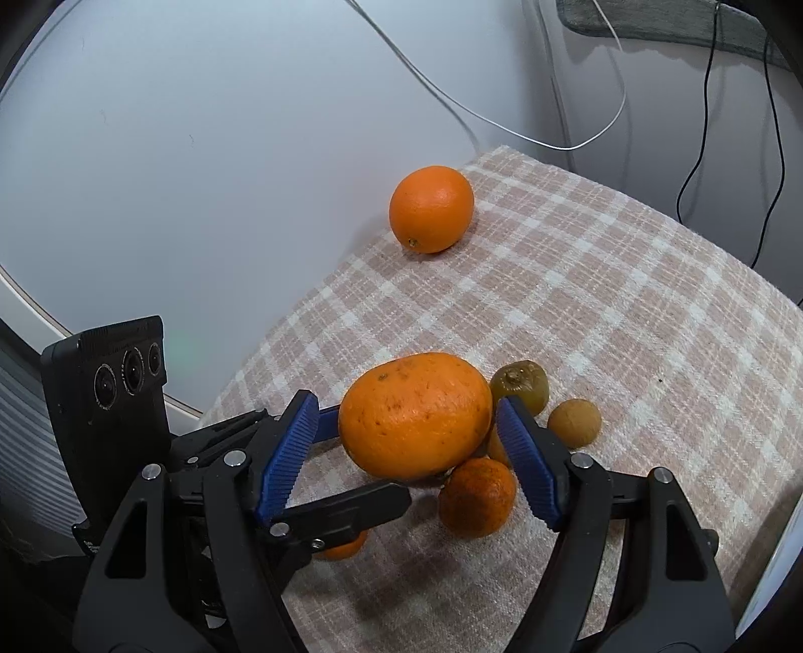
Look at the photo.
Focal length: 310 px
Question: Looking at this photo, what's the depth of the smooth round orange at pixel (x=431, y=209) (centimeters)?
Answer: 21.3 centimeters from the camera.

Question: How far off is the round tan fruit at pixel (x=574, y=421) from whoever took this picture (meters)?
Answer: I'd estimate 0.124 meters.

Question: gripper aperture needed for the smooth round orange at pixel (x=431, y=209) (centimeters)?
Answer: The smooth round orange at pixel (x=431, y=209): about 6.7 centimeters.

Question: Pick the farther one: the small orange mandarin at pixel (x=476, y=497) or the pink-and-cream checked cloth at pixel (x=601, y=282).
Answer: The pink-and-cream checked cloth, I'd say.

